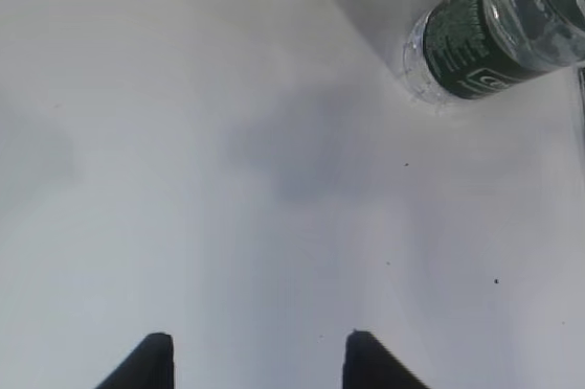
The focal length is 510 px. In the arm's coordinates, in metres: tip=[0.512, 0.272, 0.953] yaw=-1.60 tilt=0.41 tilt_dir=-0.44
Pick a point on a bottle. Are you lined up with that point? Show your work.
Bottle: pixel (470, 49)
Spot straight below the gripper: (201, 291)
Offset right in the picture ≈ 0.122 m
Offset up in the picture ≈ 0.124 m
Picture right, in the arm's axes = (cos(yaw), sin(yaw)) = (cos(-1.60), sin(-1.60)) = (-0.029, -1.000)
Picture up, in the arm's axes = (-sin(yaw), cos(yaw)) = (1.000, -0.029)
Move = offset right · picture right + offset up · picture up = 0.122 · (-0.029, -1.000) + 0.124 · (1.000, -0.029) = (0.120, -0.126) m
Goal = tip + move = (0.512, 0.272) + (0.120, -0.126) = (0.632, 0.146) m
Distance to move = √(0.120² + (-0.126)²) = 0.174 m
Lined up (within 0.02 m)? 0.174 ≥ 0.02, so no
